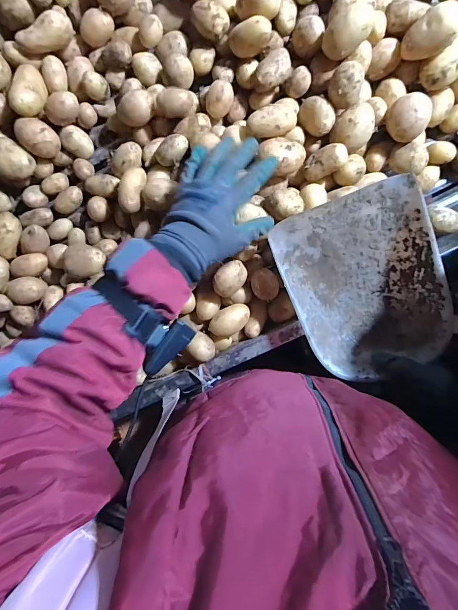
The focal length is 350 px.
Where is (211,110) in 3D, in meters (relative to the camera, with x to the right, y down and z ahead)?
(-0.025, -0.273, 0.486)

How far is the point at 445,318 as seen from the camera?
0.441 meters

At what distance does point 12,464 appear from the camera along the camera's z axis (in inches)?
9.25

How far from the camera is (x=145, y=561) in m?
0.184

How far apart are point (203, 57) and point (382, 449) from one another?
53.3cm

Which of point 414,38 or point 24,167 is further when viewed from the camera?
point 24,167

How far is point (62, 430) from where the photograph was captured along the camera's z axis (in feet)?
0.975

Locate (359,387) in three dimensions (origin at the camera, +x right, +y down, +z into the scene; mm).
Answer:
(177, 111, 471)

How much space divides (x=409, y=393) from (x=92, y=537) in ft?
1.272

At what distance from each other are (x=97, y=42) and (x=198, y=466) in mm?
572

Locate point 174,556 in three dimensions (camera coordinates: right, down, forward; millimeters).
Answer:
(-30, 136, 188)

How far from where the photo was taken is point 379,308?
1.648 ft

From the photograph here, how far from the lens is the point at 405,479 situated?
0.237m

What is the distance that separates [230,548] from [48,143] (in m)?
0.539

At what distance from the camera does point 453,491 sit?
9.56 inches

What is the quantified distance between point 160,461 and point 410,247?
0.390 metres

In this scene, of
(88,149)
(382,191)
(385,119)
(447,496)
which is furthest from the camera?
(88,149)

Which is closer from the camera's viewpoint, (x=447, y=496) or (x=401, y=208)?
(x=447, y=496)

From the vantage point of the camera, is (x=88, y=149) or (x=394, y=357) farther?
(x=88, y=149)

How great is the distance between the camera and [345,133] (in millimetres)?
461

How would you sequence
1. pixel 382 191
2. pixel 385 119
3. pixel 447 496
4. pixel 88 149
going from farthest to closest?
1. pixel 88 149
2. pixel 385 119
3. pixel 382 191
4. pixel 447 496

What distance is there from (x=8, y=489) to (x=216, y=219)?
30.4cm

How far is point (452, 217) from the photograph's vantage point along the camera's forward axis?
0.506 m
